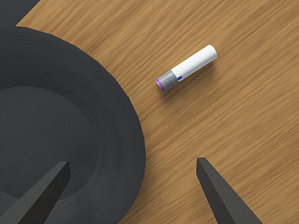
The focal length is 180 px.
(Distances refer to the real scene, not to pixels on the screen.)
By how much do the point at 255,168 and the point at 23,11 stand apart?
8.34 inches

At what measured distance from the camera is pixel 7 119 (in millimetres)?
135

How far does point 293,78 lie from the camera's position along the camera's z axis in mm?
138

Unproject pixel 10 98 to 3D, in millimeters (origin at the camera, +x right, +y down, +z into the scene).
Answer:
(-99, -10, 132)

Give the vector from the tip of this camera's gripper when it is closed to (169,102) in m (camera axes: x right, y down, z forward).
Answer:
(0.027, -0.049, 0.002)

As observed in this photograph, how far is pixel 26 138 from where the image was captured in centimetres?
13.9

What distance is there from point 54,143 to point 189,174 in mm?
112

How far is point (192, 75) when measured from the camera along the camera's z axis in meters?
0.136

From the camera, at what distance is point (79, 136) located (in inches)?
5.52

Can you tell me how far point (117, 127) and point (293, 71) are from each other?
13.7 cm

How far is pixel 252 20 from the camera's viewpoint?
0.128 m

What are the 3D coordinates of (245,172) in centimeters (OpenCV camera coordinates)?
(8.2, 5.2, 15.7)

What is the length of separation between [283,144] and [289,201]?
58 millimetres

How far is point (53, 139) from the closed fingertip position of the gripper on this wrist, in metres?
0.065

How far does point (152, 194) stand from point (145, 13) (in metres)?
0.143

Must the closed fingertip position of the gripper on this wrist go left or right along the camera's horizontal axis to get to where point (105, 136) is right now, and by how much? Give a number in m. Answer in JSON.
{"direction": "left", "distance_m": 0.021}

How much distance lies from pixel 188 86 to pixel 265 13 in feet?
0.235

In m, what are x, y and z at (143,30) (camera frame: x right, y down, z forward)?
(-0.004, -0.056, 0.127)

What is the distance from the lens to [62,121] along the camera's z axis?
13.7 cm

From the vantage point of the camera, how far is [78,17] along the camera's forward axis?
0.124m

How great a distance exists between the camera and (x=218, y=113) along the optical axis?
143 mm
